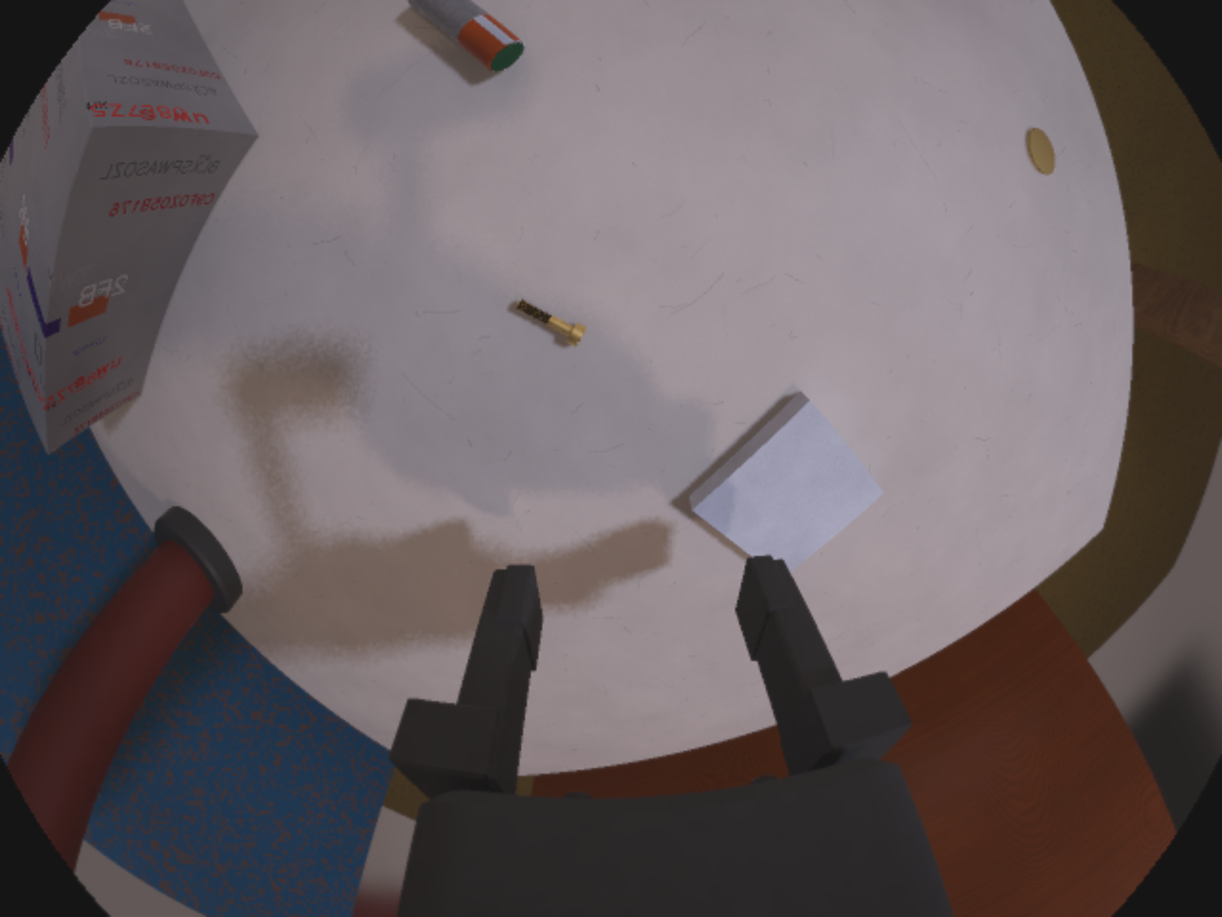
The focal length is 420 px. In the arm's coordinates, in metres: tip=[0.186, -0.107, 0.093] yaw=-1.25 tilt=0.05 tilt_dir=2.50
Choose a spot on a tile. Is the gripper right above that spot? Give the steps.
Tile: pixel (787, 488)
Where the gripper would land: (638, 517)
Gap right in the picture ~ 0.058 m
Gap up in the picture ~ 0.020 m
Picture right, in the arm's axes = (cos(yaw), sin(yaw)) = (cos(-1.25), sin(-1.25)) = (0.315, -0.949)
Picture up, in the arm's axes = (-sin(yaw), cos(yaw)) = (0.949, 0.315)
Move = gap right * picture right + gap up * picture up = 0.058 * (0.315, -0.949) + 0.020 * (0.949, 0.315) = (0.037, -0.049) m
Goal = tip + move = (0.186, -0.107) + (0.037, -0.049) = (0.223, -0.156) m
Distance to move = sqrt(0.037**2 + (-0.049)**2) = 0.061 m
Lined up (within 0.02 m)? 0.061 >= 0.02, so no
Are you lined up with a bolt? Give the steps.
Bolt: pixel (554, 321)
Where the gripper would land: (638, 517)
Gap right in the picture ~ -0.028 m
Gap up in the picture ~ 0.081 m
Picture right, in the arm's axes = (cos(yaw), sin(yaw)) = (cos(-1.25), sin(-1.25)) = (0.315, -0.949)
Picture up, in the arm's axes = (-sin(yaw), cos(yaw)) = (0.949, 0.315)
Move = gap right * picture right + gap up * picture up = -0.028 * (0.315, -0.949) + 0.081 * (0.949, 0.315) = (0.068, 0.052) m
Goal = tip + move = (0.186, -0.107) + (0.068, 0.052) = (0.254, -0.055) m
Distance to move = sqrt(0.068**2 + 0.052**2) = 0.086 m
Lined up (within 0.02 m)? 0.086 >= 0.02, so no
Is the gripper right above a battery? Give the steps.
Battery: pixel (474, 31)
Where the gripper would land: (638, 517)
Gap right in the picture ~ -0.049 m
Gap up in the picture ~ 0.183 m
Picture right, in the arm's axes = (cos(yaw), sin(yaw)) = (cos(-1.25), sin(-1.25)) = (0.315, -0.949)
Picture up, in the arm's axes = (-sin(yaw), cos(yaw)) = (0.949, 0.315)
Move = gap right * picture right + gap up * picture up = -0.049 * (0.315, -0.949) + 0.183 * (0.949, 0.315) = (0.158, 0.104) m
Goal = tip + move = (0.186, -0.107) + (0.158, 0.104) = (0.344, -0.003) m
Distance to move = sqrt(0.158**2 + 0.104**2) = 0.189 m
Lined up (within 0.02 m)? 0.189 >= 0.02, so no
